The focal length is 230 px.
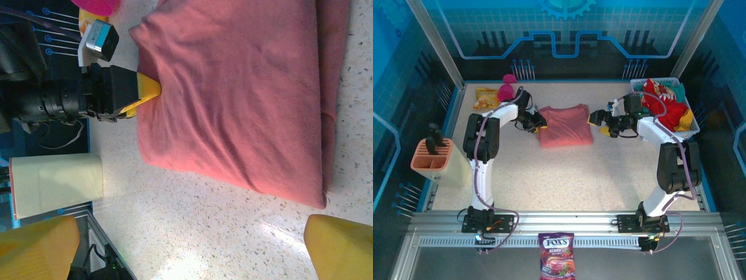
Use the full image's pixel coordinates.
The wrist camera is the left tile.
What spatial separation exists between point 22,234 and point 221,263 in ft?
0.803

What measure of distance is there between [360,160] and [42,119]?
1.141 ft

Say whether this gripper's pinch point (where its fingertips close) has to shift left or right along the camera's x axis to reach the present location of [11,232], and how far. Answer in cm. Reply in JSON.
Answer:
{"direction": "left", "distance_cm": 6.1}

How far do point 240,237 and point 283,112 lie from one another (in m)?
0.148

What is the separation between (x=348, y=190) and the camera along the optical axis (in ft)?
0.520

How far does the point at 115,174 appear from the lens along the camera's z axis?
54.4 centimetres

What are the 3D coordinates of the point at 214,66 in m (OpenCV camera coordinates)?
(0.026, -0.073, 0.220)

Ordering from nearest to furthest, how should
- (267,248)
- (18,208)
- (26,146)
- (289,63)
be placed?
(289,63) → (267,248) → (18,208) → (26,146)

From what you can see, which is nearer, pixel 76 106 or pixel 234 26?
pixel 234 26

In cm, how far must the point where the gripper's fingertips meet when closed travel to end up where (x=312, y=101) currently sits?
11.5

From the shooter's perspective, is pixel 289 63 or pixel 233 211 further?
pixel 233 211

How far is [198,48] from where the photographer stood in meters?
0.233

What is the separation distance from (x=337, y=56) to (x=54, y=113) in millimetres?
311

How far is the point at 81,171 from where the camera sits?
1.918 feet

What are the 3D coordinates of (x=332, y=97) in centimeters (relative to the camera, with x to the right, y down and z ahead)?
(10.0, -3.1, 15.6)

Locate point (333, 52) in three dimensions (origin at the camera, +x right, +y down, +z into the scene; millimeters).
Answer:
(100, -62, 154)

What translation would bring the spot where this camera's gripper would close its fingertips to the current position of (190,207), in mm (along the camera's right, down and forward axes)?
(3, 53, 215)

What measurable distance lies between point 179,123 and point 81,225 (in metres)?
0.728

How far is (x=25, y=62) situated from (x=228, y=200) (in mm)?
286

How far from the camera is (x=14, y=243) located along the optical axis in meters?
0.070

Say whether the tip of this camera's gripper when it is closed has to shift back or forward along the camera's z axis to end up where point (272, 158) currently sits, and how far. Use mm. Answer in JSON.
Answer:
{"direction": "forward", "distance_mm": 75}

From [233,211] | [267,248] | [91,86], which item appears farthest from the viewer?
[91,86]

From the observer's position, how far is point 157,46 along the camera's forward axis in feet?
0.921

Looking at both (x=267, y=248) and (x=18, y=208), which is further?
(x=18, y=208)

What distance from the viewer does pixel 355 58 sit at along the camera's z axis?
0.150m

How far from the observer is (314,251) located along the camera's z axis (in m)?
0.087

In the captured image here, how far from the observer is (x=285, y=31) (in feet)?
0.509
